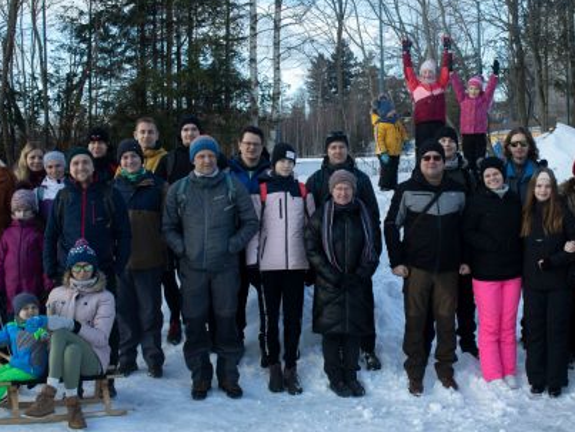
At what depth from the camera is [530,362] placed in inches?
224

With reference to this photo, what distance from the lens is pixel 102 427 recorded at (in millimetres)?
5150

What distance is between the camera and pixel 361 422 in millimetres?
5236

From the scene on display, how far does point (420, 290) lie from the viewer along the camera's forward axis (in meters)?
5.91

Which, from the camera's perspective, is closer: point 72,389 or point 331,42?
point 72,389

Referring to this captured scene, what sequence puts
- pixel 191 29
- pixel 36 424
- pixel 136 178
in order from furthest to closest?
pixel 191 29 → pixel 136 178 → pixel 36 424

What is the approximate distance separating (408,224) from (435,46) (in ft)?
68.7

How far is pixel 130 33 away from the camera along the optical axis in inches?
835

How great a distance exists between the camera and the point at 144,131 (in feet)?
22.9

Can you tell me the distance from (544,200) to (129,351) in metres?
3.59

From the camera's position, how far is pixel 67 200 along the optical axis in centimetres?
599

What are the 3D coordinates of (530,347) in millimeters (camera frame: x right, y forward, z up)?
(1912, 5697, -1041)

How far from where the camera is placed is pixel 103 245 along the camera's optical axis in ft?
19.6

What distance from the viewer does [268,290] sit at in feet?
20.0

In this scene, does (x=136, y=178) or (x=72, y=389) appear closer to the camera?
(x=72, y=389)

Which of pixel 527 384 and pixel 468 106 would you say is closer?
pixel 527 384

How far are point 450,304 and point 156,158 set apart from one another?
318 cm

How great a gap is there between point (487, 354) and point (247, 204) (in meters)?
2.26

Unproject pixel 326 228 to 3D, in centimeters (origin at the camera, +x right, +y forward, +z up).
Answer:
(30, 581, -10)

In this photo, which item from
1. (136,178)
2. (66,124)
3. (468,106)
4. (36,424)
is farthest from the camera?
(66,124)

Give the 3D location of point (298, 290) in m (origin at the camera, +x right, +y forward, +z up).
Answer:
(0.10, 6.10, -0.60)

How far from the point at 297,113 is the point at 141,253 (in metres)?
63.1

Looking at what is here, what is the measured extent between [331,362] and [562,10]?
19.0 meters
